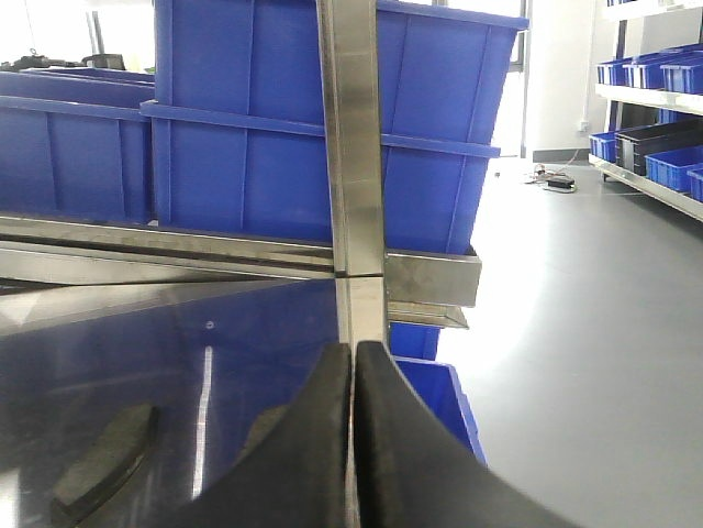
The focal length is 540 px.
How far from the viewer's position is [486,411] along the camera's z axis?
1864mm

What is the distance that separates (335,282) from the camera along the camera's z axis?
2.152 ft

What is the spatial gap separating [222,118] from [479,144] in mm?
330

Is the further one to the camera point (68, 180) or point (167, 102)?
point (68, 180)

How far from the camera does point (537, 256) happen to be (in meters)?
3.120

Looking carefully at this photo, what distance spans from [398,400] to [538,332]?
7.890ft

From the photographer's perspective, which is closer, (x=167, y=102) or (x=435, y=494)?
(x=435, y=494)

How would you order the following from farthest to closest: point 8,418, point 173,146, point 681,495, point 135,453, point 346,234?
point 681,495 > point 173,146 > point 346,234 > point 8,418 > point 135,453

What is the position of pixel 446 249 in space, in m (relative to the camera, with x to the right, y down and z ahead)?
(0.135, 0.002, 0.759)

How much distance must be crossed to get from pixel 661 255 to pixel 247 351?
311.4 cm

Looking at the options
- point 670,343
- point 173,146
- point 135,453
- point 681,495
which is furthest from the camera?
point 670,343

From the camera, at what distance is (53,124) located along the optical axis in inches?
28.99

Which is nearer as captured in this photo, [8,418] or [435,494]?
[435,494]

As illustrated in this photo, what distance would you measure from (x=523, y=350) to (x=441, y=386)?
48.53 inches

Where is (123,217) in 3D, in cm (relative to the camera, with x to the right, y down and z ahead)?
(-32.5, -4.4, 78.1)

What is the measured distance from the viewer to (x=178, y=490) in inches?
13.31

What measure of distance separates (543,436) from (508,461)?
6.96 inches

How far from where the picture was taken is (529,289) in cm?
273.5

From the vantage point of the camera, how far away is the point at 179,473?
35.1 cm

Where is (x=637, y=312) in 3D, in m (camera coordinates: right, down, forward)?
(1.287, 0.293, 2.446)

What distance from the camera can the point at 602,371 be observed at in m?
2.053

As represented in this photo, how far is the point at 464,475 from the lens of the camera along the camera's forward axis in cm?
6.9

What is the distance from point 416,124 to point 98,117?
423 millimetres
